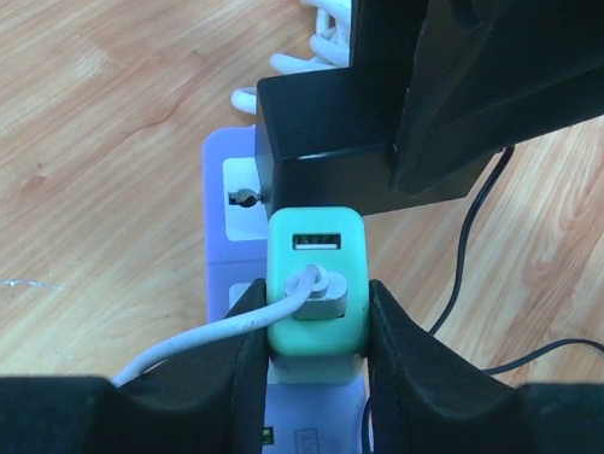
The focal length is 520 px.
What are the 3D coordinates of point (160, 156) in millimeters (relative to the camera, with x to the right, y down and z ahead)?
(-61, -31, 229)

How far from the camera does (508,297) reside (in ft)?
0.729

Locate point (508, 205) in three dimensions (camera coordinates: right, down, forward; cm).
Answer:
(9.8, -1.0, 24.3)

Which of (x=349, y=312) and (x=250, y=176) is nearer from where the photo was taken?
(x=349, y=312)

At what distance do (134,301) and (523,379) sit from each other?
0.158m

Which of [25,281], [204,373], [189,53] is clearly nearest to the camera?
[204,373]

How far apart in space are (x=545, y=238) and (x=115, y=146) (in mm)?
199

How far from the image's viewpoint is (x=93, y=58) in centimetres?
24.6

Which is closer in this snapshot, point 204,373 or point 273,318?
point 204,373

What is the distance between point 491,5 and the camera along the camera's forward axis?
0.076m

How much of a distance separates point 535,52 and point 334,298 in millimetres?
68

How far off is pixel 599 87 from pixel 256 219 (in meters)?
0.113

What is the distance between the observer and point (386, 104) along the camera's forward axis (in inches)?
5.75

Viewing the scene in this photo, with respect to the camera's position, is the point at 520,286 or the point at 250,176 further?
the point at 520,286

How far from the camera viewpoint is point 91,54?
247 mm

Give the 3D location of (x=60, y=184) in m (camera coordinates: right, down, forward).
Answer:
(-0.098, -0.018, 0.217)

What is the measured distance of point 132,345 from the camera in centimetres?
19.3

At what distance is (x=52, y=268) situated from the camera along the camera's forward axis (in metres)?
0.201

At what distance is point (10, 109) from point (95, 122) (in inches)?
1.41

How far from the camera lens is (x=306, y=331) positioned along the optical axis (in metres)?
0.123

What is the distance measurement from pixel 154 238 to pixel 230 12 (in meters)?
0.132

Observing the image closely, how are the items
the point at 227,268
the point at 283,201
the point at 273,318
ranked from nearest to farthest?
the point at 273,318 → the point at 283,201 → the point at 227,268

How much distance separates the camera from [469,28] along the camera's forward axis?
8.5cm
